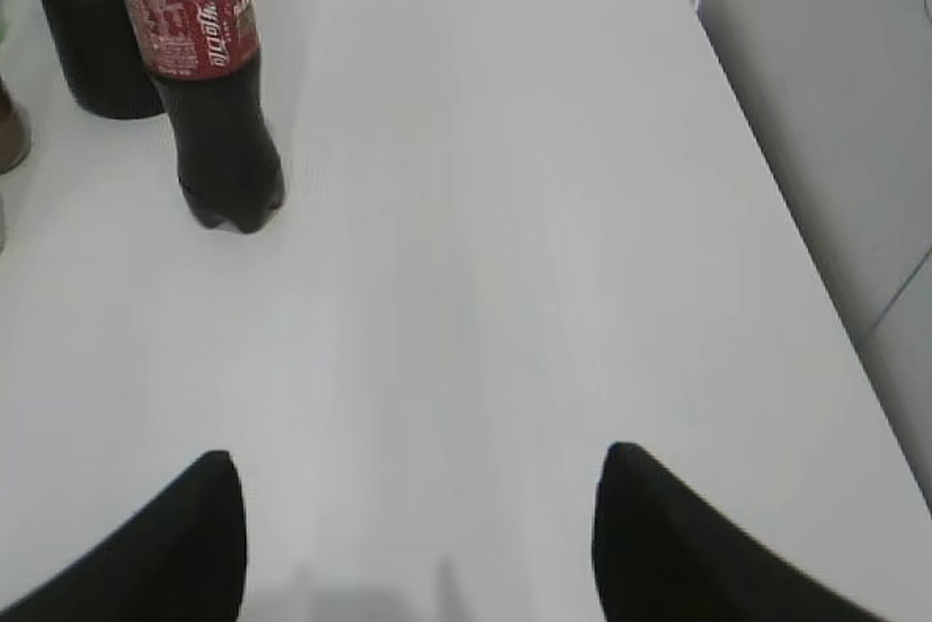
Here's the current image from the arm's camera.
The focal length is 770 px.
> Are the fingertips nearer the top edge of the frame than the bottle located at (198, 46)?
No.
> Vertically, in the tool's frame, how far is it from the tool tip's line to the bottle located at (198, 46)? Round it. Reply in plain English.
Just 0.05 m up.
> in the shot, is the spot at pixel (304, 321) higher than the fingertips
Yes.
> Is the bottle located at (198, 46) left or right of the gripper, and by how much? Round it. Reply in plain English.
From here, 0.10 m to the left.
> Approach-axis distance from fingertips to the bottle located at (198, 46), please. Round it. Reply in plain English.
0.30 m more.
